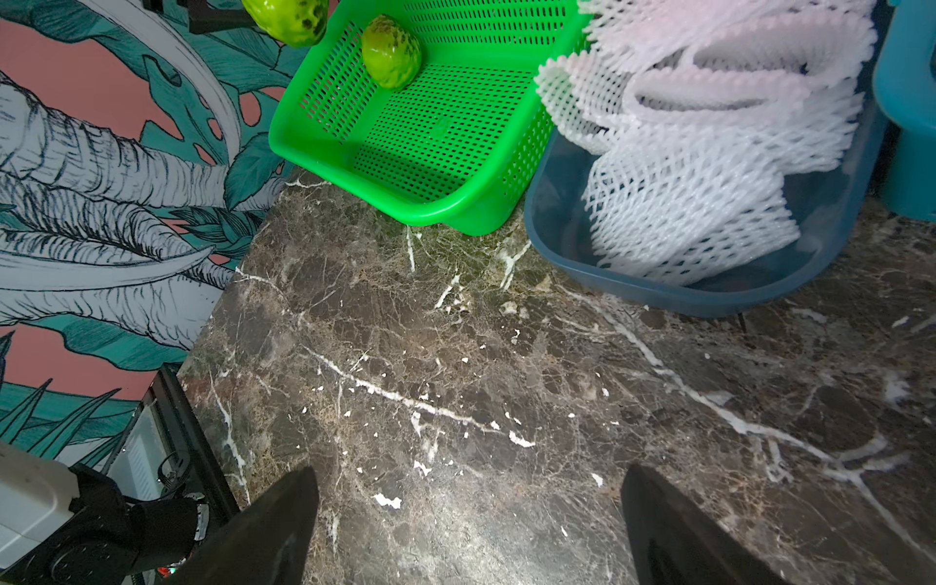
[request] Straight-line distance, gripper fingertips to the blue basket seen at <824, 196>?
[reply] It measures 22.6 centimeters.
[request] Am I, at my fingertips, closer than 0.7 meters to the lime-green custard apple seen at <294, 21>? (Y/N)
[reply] Y
